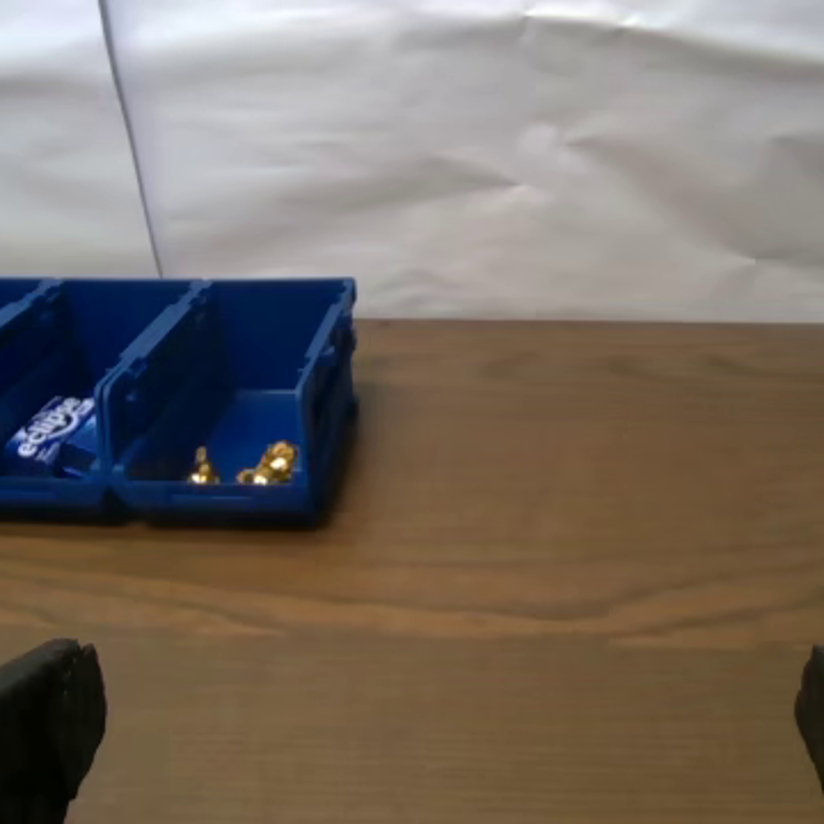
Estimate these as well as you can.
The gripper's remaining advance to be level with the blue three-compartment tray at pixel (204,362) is 345 millimetres.
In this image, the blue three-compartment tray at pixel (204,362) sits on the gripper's left.
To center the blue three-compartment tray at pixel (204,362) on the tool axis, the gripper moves 162 millimetres to the left and 114 millimetres down.
